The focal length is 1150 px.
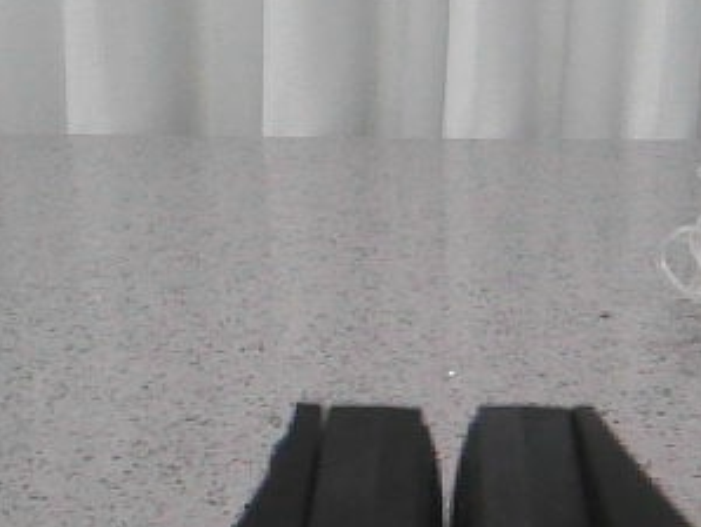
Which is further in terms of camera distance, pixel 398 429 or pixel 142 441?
pixel 142 441

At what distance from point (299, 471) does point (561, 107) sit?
734 millimetres

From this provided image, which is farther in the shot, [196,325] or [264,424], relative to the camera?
[196,325]

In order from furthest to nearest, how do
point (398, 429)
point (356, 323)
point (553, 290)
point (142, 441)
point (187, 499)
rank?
point (553, 290)
point (356, 323)
point (142, 441)
point (187, 499)
point (398, 429)

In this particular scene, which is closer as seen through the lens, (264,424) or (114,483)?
(114,483)

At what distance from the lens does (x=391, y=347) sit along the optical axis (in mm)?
448

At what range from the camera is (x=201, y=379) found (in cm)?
42.3

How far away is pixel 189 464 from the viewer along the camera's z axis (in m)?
0.364

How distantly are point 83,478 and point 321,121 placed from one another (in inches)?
19.00

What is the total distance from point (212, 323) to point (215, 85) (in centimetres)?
37.2

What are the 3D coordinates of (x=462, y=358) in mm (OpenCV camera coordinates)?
(42, 36, 437)

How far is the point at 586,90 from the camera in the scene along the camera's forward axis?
0.806 m

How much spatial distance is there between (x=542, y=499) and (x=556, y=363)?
0.336m

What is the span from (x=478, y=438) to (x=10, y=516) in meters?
0.259

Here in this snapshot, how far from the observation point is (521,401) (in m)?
0.401

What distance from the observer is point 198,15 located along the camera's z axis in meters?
0.801

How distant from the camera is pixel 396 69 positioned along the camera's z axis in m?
0.804

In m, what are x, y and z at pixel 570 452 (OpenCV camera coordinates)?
(0.021, 0.018, 0.107)

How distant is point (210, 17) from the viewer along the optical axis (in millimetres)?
799

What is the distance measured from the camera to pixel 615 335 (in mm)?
456

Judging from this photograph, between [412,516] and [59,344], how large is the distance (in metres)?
0.379

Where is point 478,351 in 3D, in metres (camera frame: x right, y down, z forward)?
(0.049, 0.034, 0.441)

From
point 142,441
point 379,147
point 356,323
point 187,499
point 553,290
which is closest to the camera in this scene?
point 187,499
